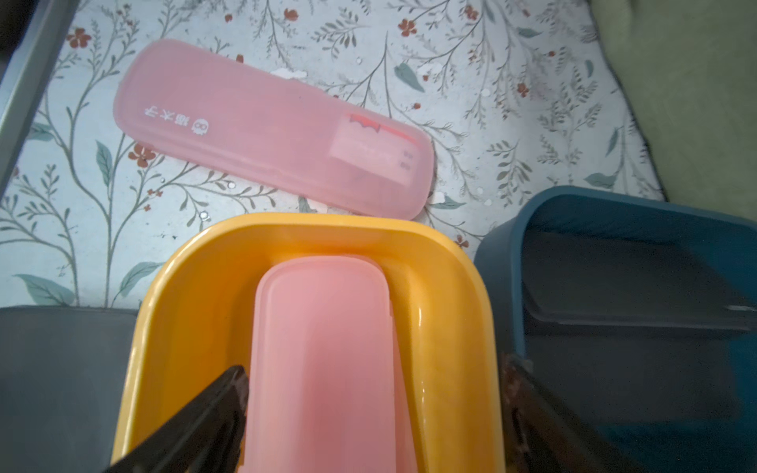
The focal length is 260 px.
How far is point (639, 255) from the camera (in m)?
0.217
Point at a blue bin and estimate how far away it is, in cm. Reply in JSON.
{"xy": [592, 214], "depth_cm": 19.1}
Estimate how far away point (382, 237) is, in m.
0.149
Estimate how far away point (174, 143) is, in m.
0.173
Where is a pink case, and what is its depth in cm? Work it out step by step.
Location: (250, 123)
Endpoints: (259, 182), (293, 80)
Apparent size = sqrt((293 - 259)^2 + (182 - 80)^2) = 108 px
Actual size ≈ 7.8 cm
Distance = focal length * actual size / apparent size = 260 * 7.8 / 108 = 18.8 cm
